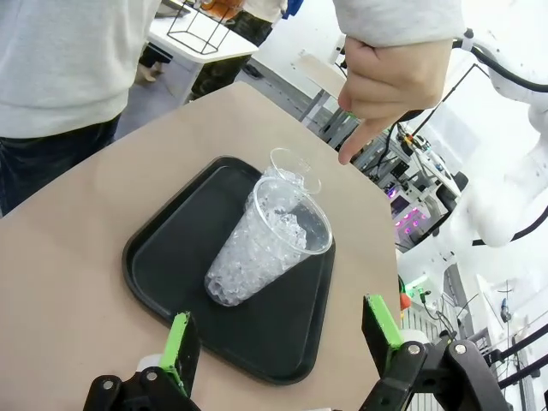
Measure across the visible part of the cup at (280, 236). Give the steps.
Physical size ~ 13.5 cm
Opposite edges: (247, 298), (305, 193)
Size in the image = sqrt((305 - 247)**2 + (298 - 193)**2) = 120 px
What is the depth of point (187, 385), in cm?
10.3
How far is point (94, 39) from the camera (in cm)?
34.4
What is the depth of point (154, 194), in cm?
40.9
